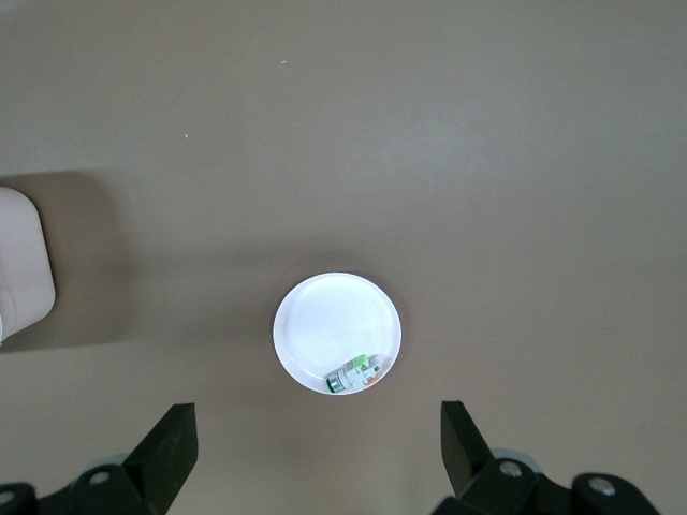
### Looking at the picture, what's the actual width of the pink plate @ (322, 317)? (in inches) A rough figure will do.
7 inches

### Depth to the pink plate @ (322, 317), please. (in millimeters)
605 millimeters

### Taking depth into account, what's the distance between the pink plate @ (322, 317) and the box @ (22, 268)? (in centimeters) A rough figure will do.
40 centimeters

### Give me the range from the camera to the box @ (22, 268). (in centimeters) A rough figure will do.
54 centimeters

